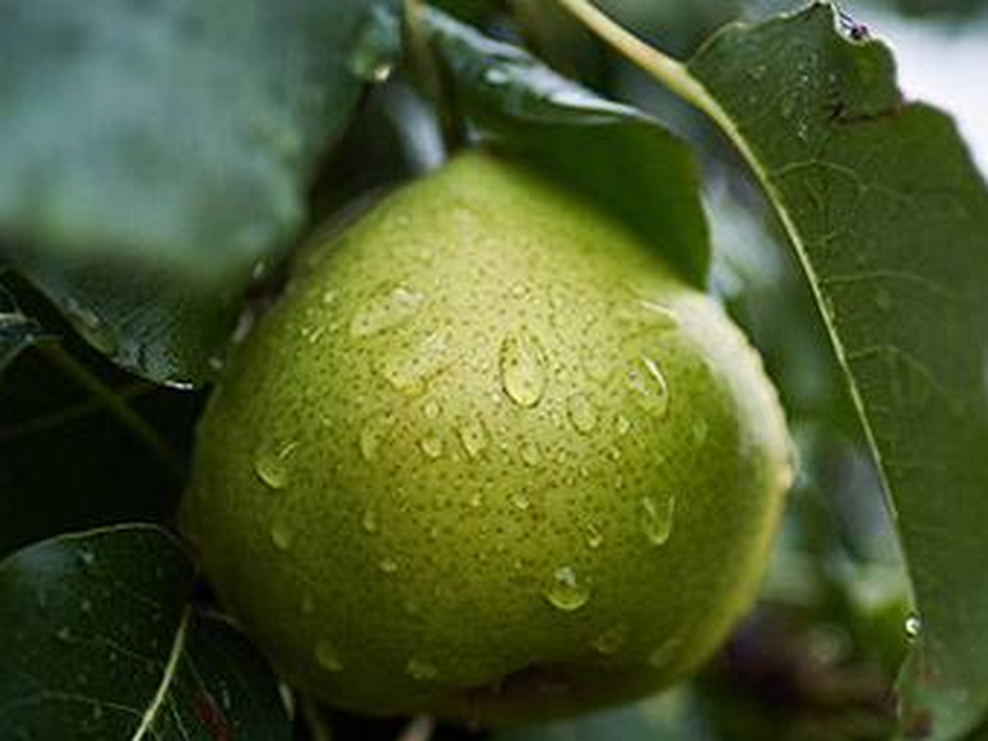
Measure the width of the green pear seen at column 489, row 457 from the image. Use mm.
About 61 millimetres across.
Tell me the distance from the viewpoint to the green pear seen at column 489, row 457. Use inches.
Close to 7.9 inches.
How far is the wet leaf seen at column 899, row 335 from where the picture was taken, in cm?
The depth is 21.1 centimetres.
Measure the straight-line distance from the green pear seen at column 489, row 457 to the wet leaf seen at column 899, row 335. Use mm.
Best guess: 45 millimetres.
